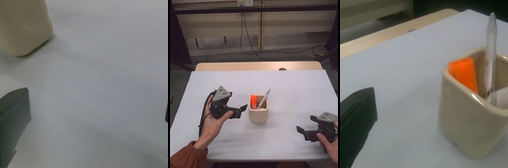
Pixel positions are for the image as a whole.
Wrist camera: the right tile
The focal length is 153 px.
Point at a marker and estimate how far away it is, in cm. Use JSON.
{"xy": [464, 74], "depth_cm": 14.7}
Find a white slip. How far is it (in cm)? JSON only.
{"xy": [504, 96], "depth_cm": 17.0}
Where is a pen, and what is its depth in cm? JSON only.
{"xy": [490, 52], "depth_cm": 16.7}
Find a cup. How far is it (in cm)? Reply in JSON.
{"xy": [476, 122], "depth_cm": 14.4}
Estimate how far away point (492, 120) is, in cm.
12.8
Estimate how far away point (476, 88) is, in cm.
15.6
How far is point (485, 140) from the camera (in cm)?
15.1
